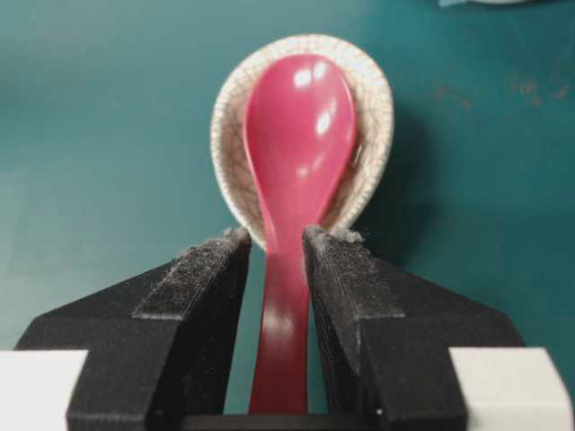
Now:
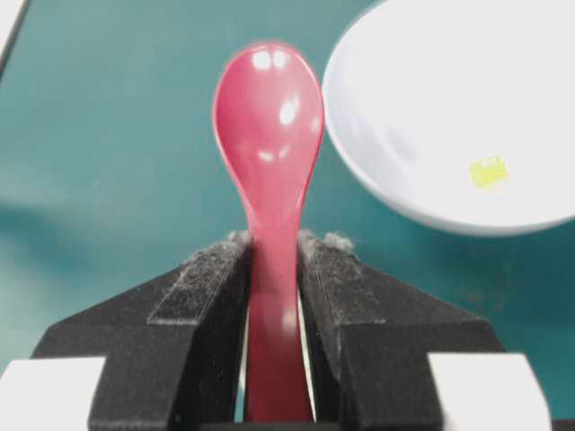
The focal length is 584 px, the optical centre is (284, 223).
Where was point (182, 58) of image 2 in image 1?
out of view
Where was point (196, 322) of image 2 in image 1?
on the gripper
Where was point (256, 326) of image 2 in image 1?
moved
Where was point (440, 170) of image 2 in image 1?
out of view
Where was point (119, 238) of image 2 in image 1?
[66, 71]
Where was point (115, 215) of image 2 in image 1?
[62, 47]
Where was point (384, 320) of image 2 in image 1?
on the gripper
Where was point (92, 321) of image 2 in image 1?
on the gripper
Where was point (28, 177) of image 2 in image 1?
out of view
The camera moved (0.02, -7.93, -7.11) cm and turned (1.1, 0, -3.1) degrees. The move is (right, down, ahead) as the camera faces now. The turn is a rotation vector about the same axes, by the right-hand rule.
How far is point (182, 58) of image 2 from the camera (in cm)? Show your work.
Same point in image 1: out of view, so can't triangulate
Depth ~ 41.8 cm
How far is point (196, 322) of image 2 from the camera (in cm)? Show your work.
Same point in image 1: it moves with the camera, so can't triangulate
Depth ~ 8.5 cm
